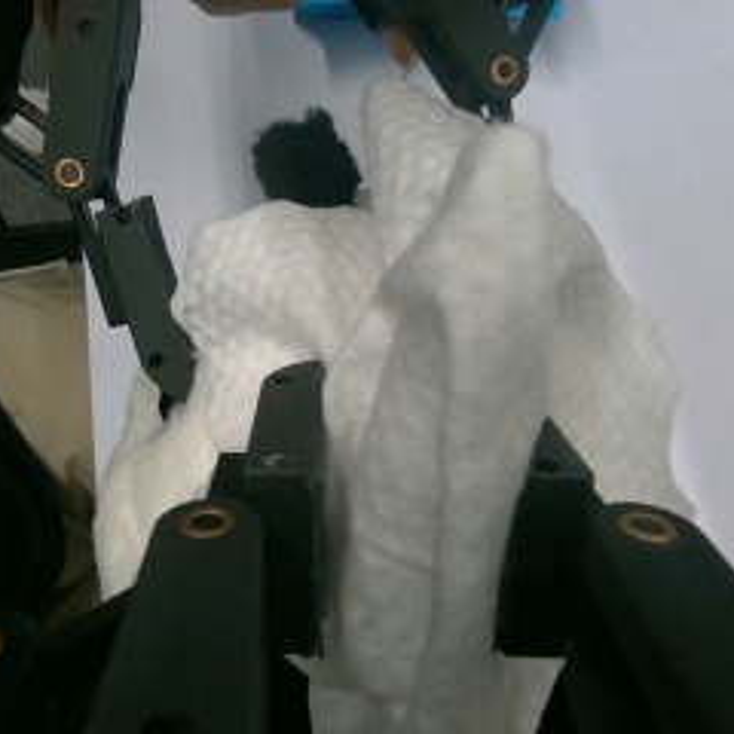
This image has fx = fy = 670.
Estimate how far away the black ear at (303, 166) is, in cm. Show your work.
True span ≈ 3.9 cm
Opposite edges: (262, 182), (348, 149)
Span in the image = √((348 − 262)² + (182 − 149)²) = 92 px
Depth = focal length × true span ÷ span in the image = 670 × 3.9 ÷ 92 = 28.4 cm
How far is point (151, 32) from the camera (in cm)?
30.5
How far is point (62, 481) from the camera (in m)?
0.356
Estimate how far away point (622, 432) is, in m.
0.100
